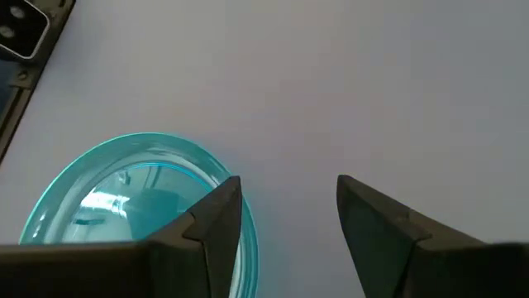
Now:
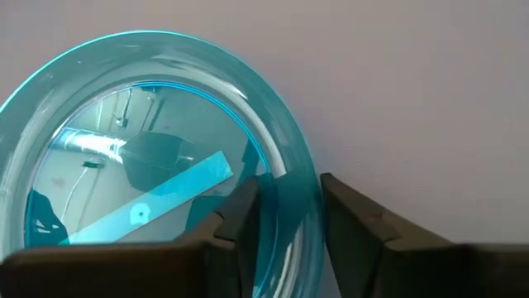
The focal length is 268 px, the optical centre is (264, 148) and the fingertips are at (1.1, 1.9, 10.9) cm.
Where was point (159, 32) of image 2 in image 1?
[151, 133]
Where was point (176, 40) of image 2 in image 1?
[163, 138]
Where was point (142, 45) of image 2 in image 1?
[141, 142]
